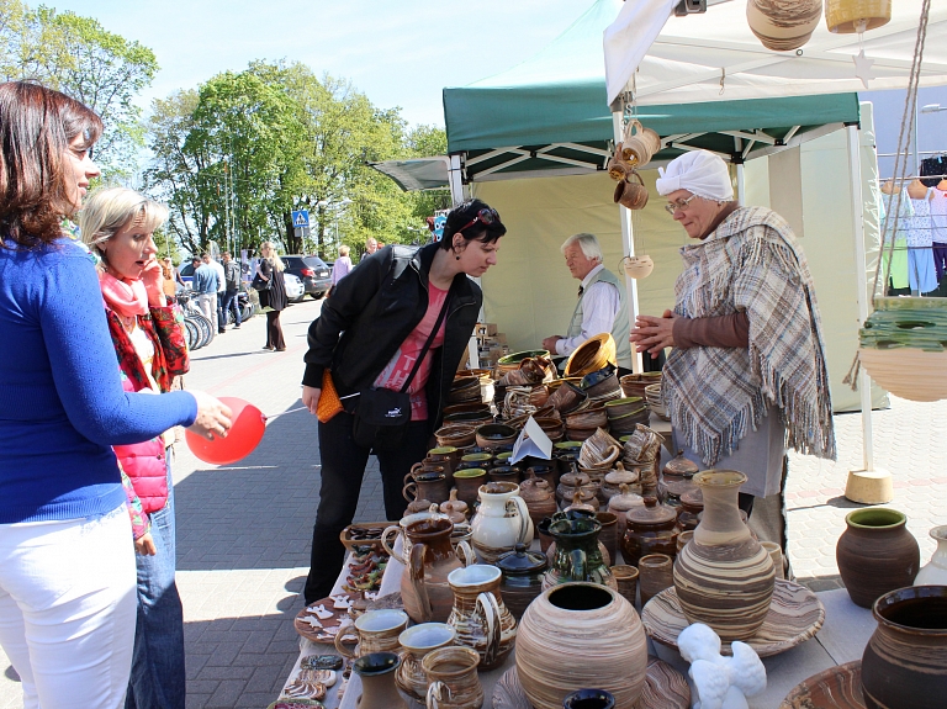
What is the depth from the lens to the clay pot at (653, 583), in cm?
177.3
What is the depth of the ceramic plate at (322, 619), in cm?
225.4
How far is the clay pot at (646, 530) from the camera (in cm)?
191.5
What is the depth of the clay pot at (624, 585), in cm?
178.4
